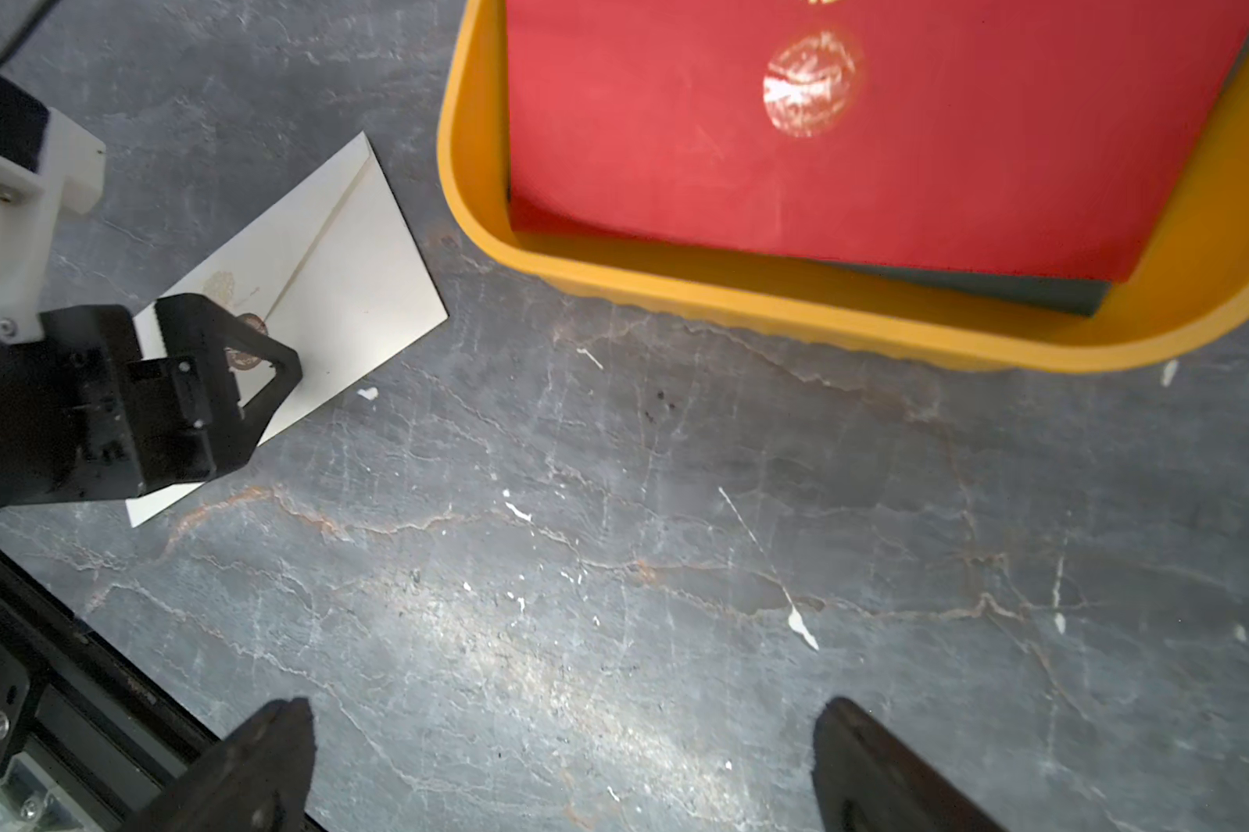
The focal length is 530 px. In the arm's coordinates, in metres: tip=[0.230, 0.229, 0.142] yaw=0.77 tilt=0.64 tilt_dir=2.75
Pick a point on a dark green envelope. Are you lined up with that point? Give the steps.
Dark green envelope: pixel (1003, 289)
Going straight down, the gripper lands at: (651, 591)
Error right in the image ~ 0.126 m
Error up in the image ~ 0.106 m
Image right, in the arm's axes = (cos(yaw), sin(yaw)) = (cos(0.77), sin(0.77)) = (0.718, 0.696)
Image up, in the arm's axes = (-sin(yaw), cos(yaw)) = (-0.696, 0.718)
Move = error right * image right + error up * image up = 0.126 * (0.718, 0.696) + 0.106 * (-0.696, 0.718) = (0.017, 0.164) m
Goal = tip + move = (0.230, 0.229) + (0.017, 0.164) = (0.247, 0.393) m
Distance to move = sqrt(0.017**2 + 0.164**2) = 0.165 m
Lined up (within 0.02 m)? 0.165 >= 0.02, so no
